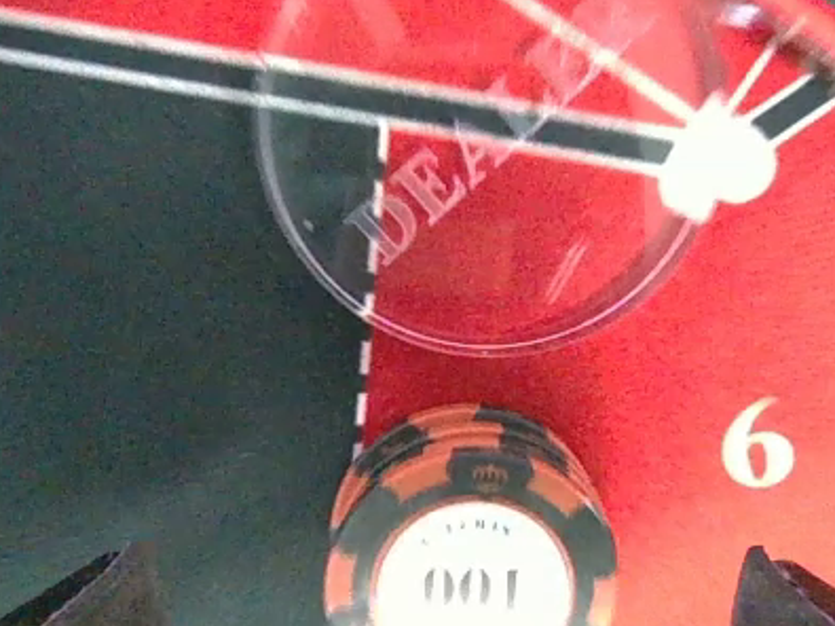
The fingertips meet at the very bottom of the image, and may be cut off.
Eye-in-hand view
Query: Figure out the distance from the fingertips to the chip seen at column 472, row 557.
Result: 1.6 centimetres from the fingertips.
